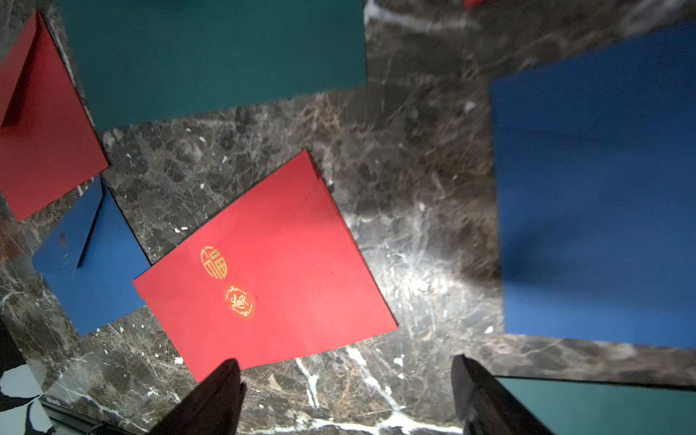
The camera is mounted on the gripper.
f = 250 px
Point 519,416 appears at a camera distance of 63 millimeters.
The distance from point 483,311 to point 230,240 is 163 millimeters.
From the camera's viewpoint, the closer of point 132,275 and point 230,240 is point 230,240.
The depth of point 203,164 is 169 millimeters.
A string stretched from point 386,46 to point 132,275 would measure 281 millimeters.
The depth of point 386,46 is 113 millimeters.
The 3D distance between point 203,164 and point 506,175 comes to 177 millimeters.
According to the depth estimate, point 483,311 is 127 millimeters from the camera.
